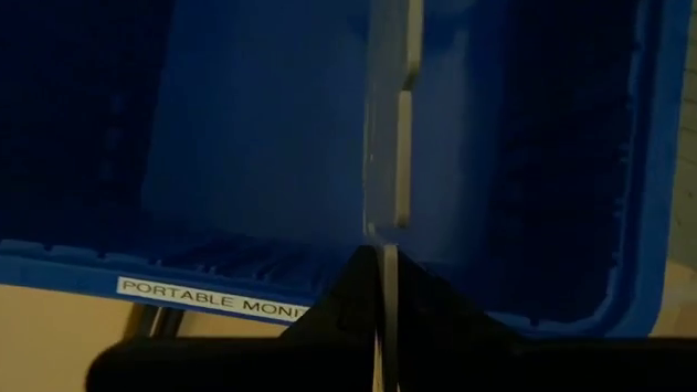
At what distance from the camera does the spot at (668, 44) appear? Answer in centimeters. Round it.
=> 20
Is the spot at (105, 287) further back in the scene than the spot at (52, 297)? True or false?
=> false
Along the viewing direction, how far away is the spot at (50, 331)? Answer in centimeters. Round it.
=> 46
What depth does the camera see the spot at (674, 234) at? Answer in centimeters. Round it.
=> 37
